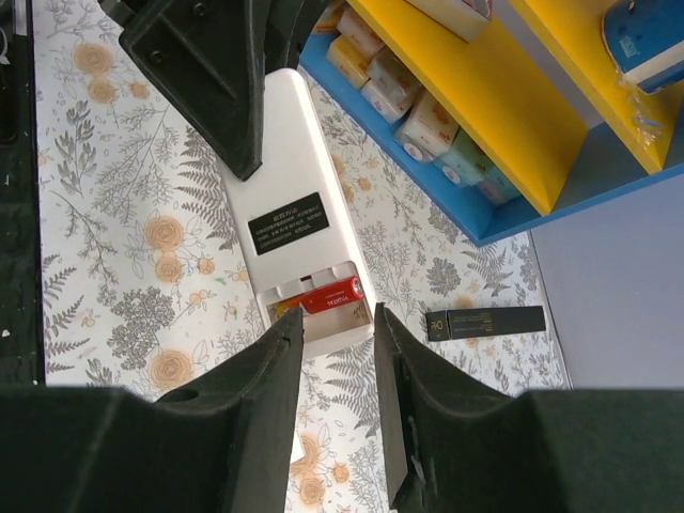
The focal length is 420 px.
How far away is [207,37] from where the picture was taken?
0.636ft

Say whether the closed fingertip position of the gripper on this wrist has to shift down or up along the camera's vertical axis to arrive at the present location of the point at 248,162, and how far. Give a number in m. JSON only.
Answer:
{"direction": "up", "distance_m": 0.064}

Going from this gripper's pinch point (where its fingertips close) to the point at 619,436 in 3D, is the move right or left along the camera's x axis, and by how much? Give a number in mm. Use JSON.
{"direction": "right", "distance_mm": 23}

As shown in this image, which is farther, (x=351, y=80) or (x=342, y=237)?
(x=351, y=80)

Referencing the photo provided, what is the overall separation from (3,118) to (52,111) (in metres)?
0.043

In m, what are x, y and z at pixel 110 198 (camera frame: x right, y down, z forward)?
(-0.247, -0.067, 0.444)

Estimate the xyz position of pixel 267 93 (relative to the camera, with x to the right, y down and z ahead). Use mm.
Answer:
(-35, -78, 196)

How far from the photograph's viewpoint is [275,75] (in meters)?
0.196

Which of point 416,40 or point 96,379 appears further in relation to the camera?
point 416,40

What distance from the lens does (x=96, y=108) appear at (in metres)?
0.459

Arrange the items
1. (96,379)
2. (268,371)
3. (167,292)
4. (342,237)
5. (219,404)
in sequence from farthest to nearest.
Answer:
(167,292) → (96,379) → (342,237) → (268,371) → (219,404)

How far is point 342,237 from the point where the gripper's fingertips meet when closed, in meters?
0.045

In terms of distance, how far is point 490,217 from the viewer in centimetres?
68.1

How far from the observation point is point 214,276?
475 millimetres

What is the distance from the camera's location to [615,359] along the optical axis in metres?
0.648

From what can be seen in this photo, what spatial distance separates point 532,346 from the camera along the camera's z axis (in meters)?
0.674

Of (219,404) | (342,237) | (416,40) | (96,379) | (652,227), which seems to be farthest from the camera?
(652,227)

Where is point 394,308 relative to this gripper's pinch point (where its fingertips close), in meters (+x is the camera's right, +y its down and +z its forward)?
(0.073, 0.045, 0.423)

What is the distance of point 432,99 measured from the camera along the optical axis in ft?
1.982

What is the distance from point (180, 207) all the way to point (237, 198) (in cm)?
31.2

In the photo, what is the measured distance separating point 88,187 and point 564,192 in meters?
0.576

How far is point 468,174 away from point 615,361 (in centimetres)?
37.1

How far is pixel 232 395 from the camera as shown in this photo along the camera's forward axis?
0.073 metres

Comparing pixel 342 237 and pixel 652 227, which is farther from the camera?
pixel 652 227

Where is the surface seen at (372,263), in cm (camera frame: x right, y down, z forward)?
(4.1, 0.3, 57.4)

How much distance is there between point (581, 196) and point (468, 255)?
7.33 inches

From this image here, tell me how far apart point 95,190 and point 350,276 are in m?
0.377
